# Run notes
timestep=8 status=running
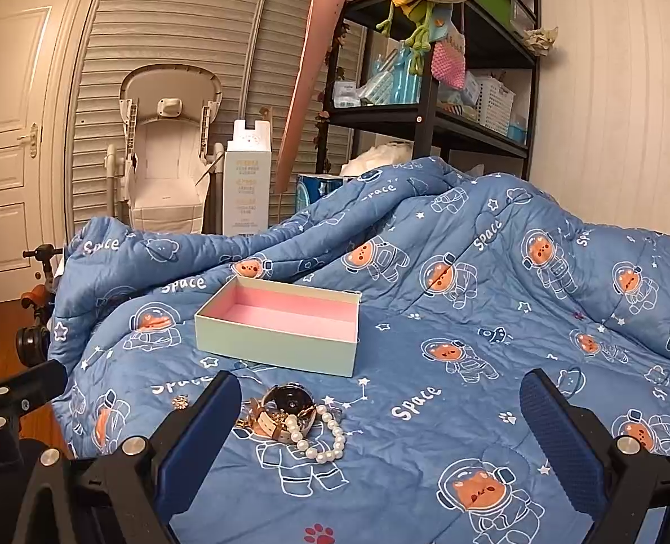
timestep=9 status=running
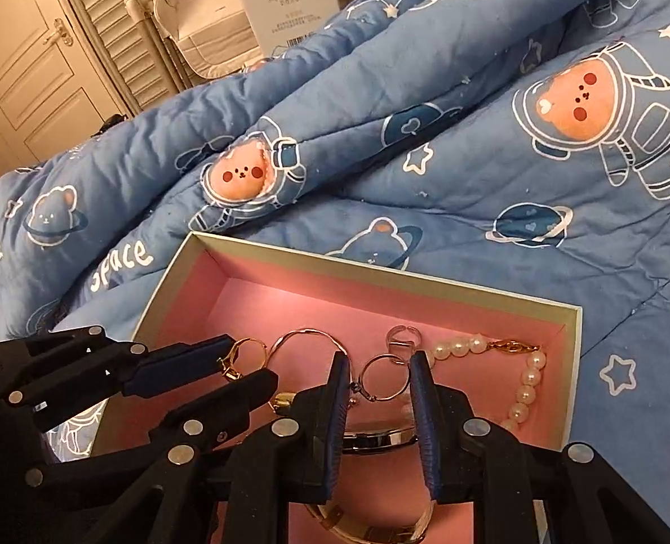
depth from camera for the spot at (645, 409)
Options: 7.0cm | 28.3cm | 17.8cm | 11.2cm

11.2cm

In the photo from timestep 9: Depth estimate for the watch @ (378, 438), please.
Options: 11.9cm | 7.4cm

11.9cm

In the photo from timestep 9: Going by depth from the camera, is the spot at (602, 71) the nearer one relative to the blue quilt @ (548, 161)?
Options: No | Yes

Yes

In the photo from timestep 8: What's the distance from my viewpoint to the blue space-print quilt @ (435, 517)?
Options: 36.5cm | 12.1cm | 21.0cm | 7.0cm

21.0cm

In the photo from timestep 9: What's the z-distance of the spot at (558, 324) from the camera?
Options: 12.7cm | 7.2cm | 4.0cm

12.7cm

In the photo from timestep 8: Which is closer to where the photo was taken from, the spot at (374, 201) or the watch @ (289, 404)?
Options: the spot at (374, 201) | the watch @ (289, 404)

the watch @ (289, 404)

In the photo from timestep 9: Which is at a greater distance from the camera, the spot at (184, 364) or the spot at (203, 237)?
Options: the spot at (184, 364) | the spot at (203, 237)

the spot at (203, 237)

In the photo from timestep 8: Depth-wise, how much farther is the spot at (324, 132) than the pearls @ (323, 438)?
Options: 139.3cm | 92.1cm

92.1cm

